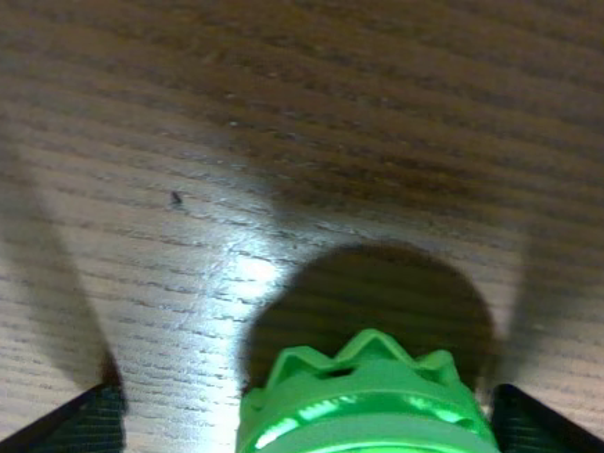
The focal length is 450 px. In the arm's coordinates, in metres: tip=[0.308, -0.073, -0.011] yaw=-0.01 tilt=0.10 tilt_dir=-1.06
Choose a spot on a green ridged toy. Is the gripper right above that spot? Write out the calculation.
Green ridged toy: pixel (365, 427)
Where the gripper would land: (293, 401)
Gap right in the image: about 0.010 m
Gap up in the image: about 0.022 m (measured in the arm's xy plane; from this camera angle, the point appears below the landing spot)
Image right, in the arm's axes = (cos(yaw), sin(yaw)) = (cos(-0.01), sin(-0.01)) = (1.000, -0.010)
Image up, in the arm's axes = (-sin(yaw), cos(yaw)) = (0.010, 1.000)
Move = gap right * image right + gap up * image up = 0.010 * (1.000, -0.010) + 0.022 * (0.010, 1.000) = (0.010, 0.022) m
Target = tip + move = (0.308, -0.073) + (0.010, 0.022) = (0.318, -0.051) m
Length of the move = sqrt(0.010^2 + 0.022^2) = 0.024 m
Lined up (within 0.02 m)? 0.024 >= 0.02, so no
